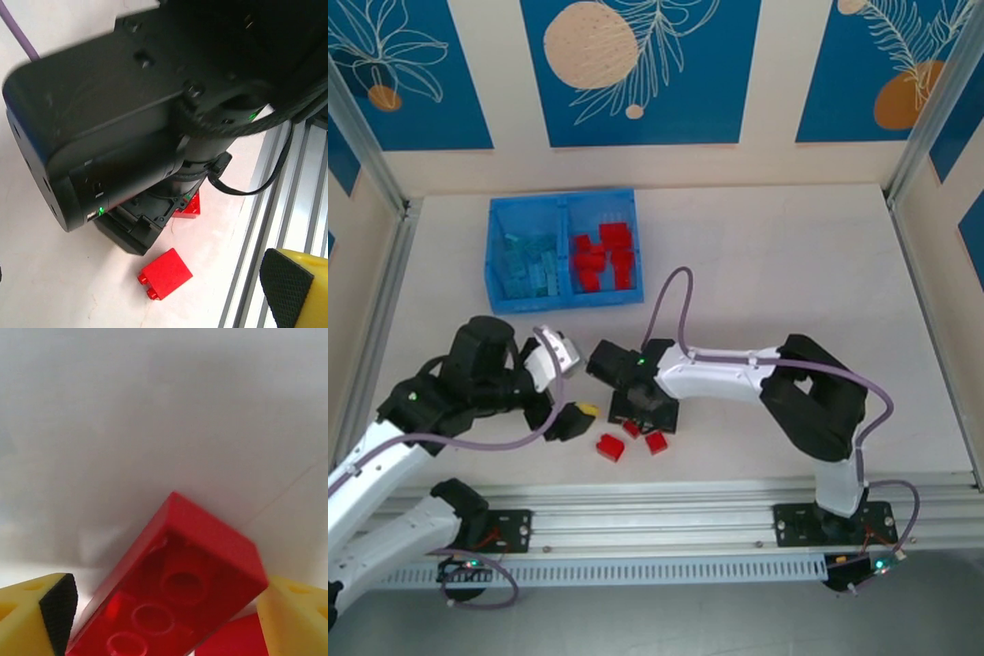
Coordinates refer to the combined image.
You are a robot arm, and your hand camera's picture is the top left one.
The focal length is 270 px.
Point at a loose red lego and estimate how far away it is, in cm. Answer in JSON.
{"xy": [165, 273], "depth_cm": 25.0}
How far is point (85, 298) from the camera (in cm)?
26.5
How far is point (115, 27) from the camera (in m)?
0.102
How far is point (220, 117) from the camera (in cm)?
10.9
